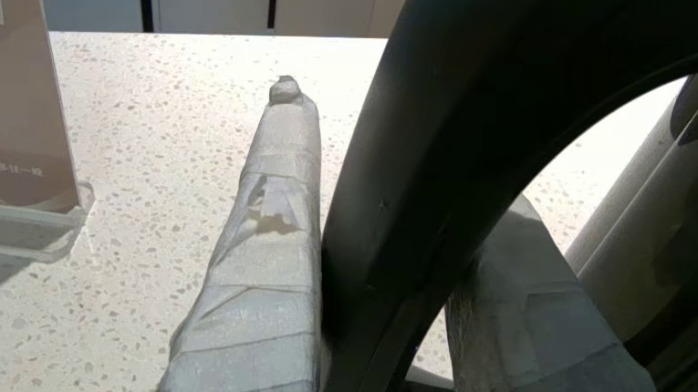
Query: camera to point [575, 193] longer than camera to point [13, 61]? Return a boolean.
Result: true
Query: Farther one, point [151, 4] or point [104, 223]?
Result: point [151, 4]
Query: Report the depth value at point [4, 40]. Answer in inches. Leave out the unit.
Result: 8
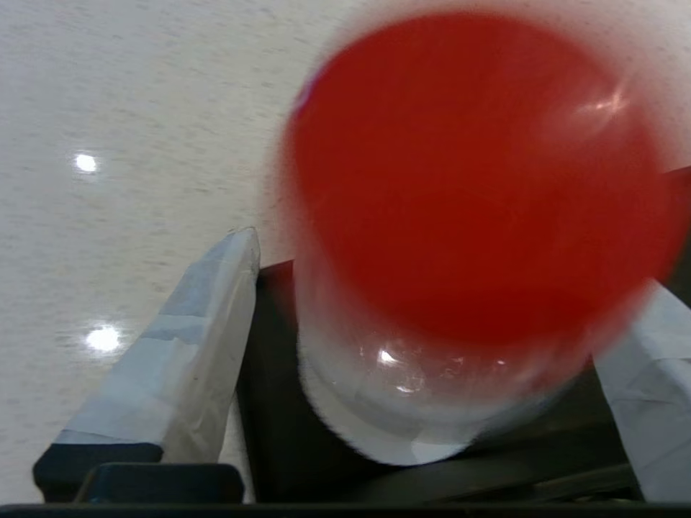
Query: camera to point [551, 426] longer than camera to point [139, 36]? Return a boolean.
Result: false
Query: Farther one, point [92, 284] or point [165, 76]?
Result: point [165, 76]
Query: Report the depth value at point [258, 91]. Answer in inches. Leave out the unit.
Result: 12
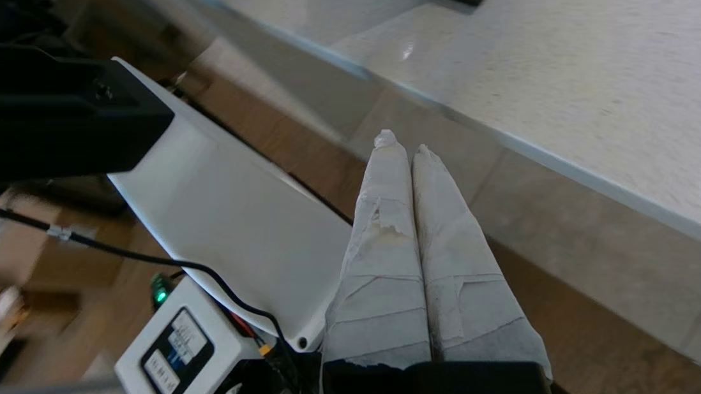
Query: camera to point [495, 176] longer than camera to point [120, 322]? Return a boolean.
Result: false
Query: Farther one, point [545, 69] or point [70, 274]?
Result: point [70, 274]
Query: Report the depth value at point [35, 356]. Answer in inches. Leave out the unit.
Result: 81
